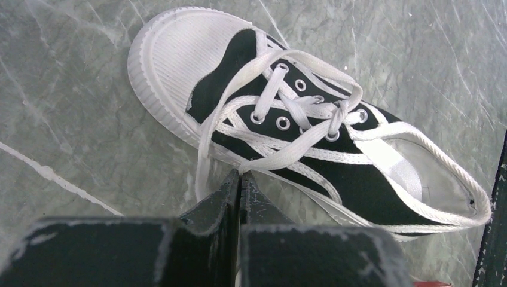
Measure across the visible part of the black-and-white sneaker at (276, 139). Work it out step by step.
Actual size ≈ 22.0 cm
Opposite edges: (127, 61), (452, 231)
Size in the image = √((452 - 127)² + (231 - 61)²) = 367 px
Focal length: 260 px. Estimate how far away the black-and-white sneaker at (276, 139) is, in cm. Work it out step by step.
Distance = focal length · actual size / size in the image = 260 · 22.0 / 367 = 15.6 cm
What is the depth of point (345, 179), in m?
0.151
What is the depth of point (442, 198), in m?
0.187
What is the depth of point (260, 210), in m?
0.089
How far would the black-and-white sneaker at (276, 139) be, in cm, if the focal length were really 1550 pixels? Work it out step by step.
Distance = focal length · actual size / size in the image = 1550 · 22.0 / 367 = 92.9 cm
